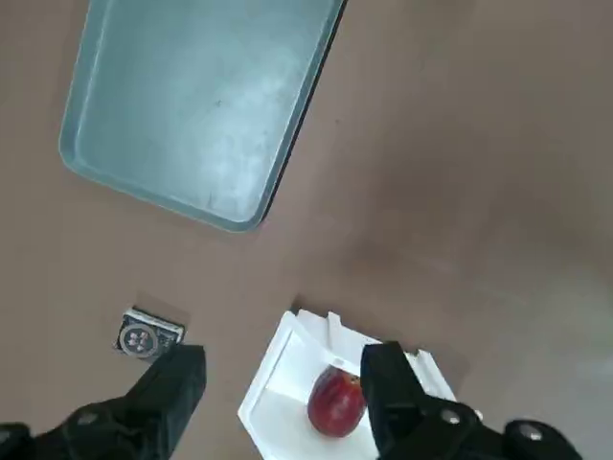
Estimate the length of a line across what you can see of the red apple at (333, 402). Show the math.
Real span ≈ 6.7 cm
Opposite edges: (311, 392), (361, 415)
Apparent span = √((361 - 311)² + (415 - 392)²) = 55 px
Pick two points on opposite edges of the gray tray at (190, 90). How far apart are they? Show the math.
Real span ≈ 25.6 cm
Opposite edges: (82, 41), (300, 121)
Apparent span = √((300 - 82)² + (121 - 41)²) = 232 px
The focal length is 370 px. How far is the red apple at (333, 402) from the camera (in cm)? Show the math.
Depth = focal length · real span / apparent span = 370 · 6.7 / 55 = 45.1 cm
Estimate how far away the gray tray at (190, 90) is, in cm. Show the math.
Depth = focal length · real span / apparent span = 370 · 25.6 / 232 = 40.8 cm
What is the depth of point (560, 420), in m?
0.519
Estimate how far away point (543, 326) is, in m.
0.487
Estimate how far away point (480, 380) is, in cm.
50.5
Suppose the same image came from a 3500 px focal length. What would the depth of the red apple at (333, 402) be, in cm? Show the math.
Depth = focal length · real span / apparent span = 3500 · 6.7 / 55 = 426.4 cm
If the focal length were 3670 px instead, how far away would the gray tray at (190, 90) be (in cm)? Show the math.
Depth = focal length · real span / apparent span = 3670 · 25.6 / 232 = 405.0 cm
